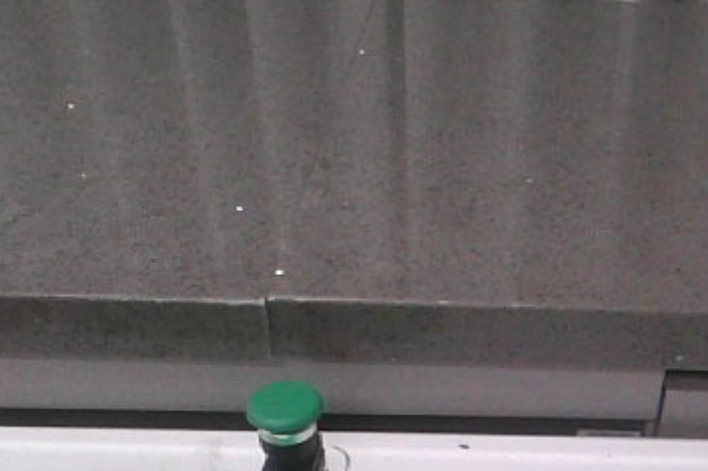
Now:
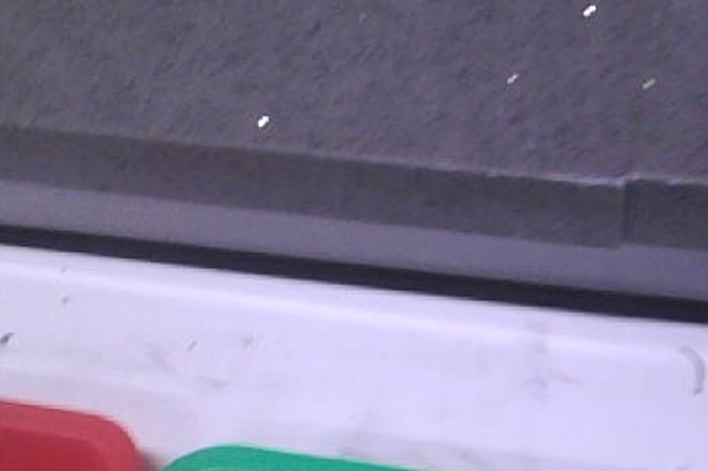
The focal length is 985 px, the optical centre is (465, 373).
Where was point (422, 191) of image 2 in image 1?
[103, 322]
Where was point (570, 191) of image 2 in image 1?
[224, 312]
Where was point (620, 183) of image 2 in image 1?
[261, 303]
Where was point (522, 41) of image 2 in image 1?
[187, 225]
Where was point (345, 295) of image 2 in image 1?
[38, 434]
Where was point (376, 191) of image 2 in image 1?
[63, 326]
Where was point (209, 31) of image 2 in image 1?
out of view
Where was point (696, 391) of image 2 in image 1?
out of view
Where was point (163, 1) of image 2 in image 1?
out of view
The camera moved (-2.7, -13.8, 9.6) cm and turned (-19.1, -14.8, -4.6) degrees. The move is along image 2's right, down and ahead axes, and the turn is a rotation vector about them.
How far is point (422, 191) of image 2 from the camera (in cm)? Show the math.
Match in image 1: (103, 322)
Lens distortion: small
Without the rotation = (103, 322) rotated by (19.1, 14.8, 4.6) degrees = (376, -34)
Shift in y = -34 - 191 = -225 px
Pixels from centre = -34 - 373 = -407 px
Depth = (focal length * move down - pixels from centre * move ahead) / shift = (985 * (-13.8) - (-407) * 9.6) / (-225) = (-13593 - (-3907.2)) / (-225) = -9685.8 / (-225) = 43.0 cm
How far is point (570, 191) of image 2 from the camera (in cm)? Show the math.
Match in image 1: (224, 312)
Lens distortion: small
Without the rotation = (224, 312) rotated by (19.1, 14.8, 4.6) degrees = (496, -43)
Shift in y = -43 - 191 = -234 px
Pixels from centre = -43 - 373 = -416 px
Depth = (focal length * move down - pixels from centre * move ahead) / shift = (985 * (-13.8) - (-416) * 9.6) / (-234) = (-13593 - (-3993.6)) / (-234) = -9599.4 / (-234) = 41.0 cm
